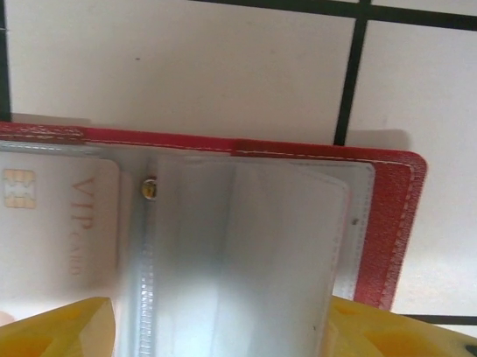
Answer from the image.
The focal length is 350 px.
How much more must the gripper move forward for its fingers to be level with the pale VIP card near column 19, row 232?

approximately 0.6 inches

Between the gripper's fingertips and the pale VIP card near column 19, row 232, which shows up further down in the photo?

the gripper's fingertips

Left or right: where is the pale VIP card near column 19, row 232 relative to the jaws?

left

